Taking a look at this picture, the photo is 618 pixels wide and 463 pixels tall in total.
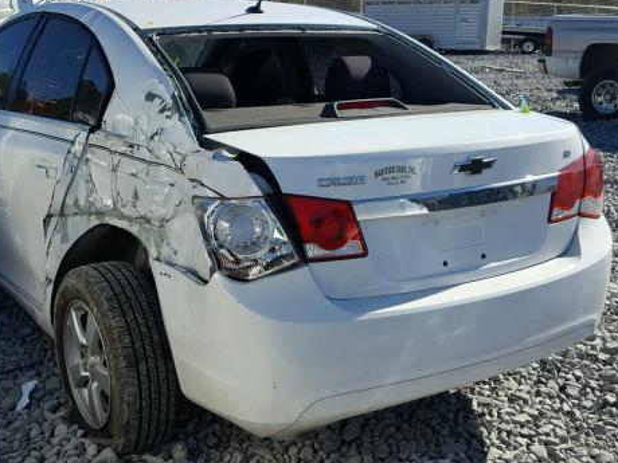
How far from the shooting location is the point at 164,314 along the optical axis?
271 centimetres

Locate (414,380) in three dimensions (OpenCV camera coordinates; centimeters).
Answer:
(33, 46, 260)

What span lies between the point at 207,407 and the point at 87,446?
0.73 meters

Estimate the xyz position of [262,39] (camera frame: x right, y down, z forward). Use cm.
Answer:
(-24, -98, 425)

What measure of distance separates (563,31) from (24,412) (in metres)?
10.5

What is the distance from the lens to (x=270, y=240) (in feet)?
8.09

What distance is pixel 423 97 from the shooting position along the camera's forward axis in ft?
12.7

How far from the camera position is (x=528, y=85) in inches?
643

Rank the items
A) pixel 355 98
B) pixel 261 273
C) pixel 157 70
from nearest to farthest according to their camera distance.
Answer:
pixel 261 273, pixel 157 70, pixel 355 98

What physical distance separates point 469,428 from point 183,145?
1.62 metres

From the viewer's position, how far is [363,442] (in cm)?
318

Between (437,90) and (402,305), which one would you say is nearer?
(402,305)

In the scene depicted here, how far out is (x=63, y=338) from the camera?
323 centimetres

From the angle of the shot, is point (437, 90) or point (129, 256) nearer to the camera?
point (129, 256)

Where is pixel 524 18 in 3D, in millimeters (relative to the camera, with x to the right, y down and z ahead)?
(7148, -7089, 28044)

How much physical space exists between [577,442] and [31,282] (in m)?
2.37

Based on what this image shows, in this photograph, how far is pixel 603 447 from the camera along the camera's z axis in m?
3.29

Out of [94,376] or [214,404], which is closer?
[214,404]

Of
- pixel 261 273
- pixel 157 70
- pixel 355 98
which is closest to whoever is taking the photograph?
pixel 261 273

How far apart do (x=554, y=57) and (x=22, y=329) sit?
32.4 ft

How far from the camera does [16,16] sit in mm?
4169

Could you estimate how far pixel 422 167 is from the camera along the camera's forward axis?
2.65 metres

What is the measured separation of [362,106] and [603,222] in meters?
1.04
